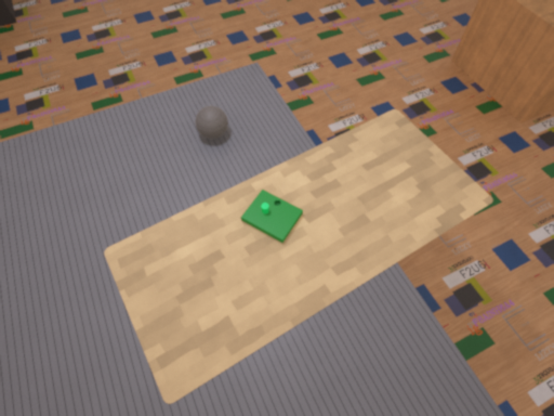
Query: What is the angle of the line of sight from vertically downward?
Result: 32 degrees.
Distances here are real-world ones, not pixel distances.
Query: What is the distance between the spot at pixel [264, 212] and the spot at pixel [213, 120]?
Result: 21.8 cm.
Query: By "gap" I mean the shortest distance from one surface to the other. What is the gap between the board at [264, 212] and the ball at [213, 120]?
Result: 15.4 cm.
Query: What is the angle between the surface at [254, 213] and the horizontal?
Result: 0 degrees.
